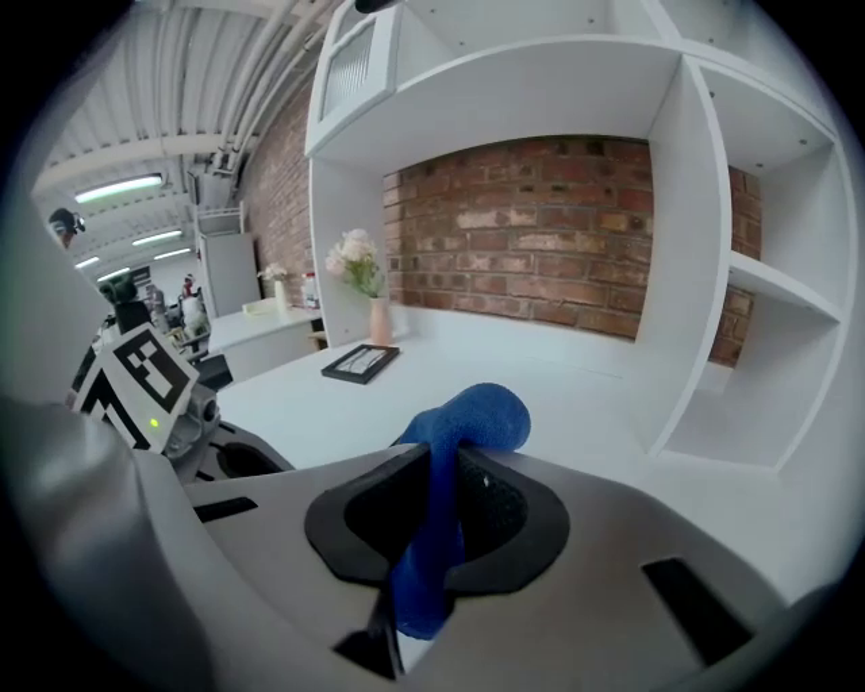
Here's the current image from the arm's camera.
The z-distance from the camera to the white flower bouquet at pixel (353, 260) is 394 mm.
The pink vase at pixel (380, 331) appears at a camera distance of 519 mm.
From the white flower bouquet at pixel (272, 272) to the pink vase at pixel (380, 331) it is 1296 mm.
